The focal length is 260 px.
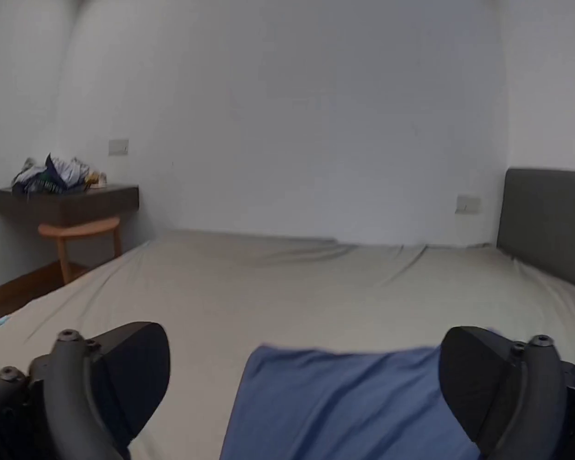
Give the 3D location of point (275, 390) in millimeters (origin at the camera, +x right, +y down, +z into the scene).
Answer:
(-27, 310, 450)

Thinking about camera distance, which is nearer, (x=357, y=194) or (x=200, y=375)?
(x=200, y=375)

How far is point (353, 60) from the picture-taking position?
3.868 feet

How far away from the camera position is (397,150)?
1.276m

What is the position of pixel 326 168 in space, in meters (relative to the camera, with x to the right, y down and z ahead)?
(0.202, -0.323, 1.335)

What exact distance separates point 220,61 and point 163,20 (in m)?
0.570

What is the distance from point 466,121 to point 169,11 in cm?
197.5

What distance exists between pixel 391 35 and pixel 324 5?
16.64 inches

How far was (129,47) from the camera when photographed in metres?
1.249

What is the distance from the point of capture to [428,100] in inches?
46.78

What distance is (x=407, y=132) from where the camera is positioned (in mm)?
1247

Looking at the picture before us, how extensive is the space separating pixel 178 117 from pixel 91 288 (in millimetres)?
1049

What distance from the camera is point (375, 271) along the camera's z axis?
3.395 ft

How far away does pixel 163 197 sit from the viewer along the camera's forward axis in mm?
1463

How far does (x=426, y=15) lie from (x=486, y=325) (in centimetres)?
164.1

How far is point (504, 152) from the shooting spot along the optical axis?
47.03 inches

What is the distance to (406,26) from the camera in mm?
1088

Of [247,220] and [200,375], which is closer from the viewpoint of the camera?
[200,375]

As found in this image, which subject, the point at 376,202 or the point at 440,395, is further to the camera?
the point at 376,202

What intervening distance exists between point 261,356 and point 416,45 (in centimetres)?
163.0

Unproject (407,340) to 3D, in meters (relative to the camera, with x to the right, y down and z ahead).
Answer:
(0.297, 0.290, 0.589)
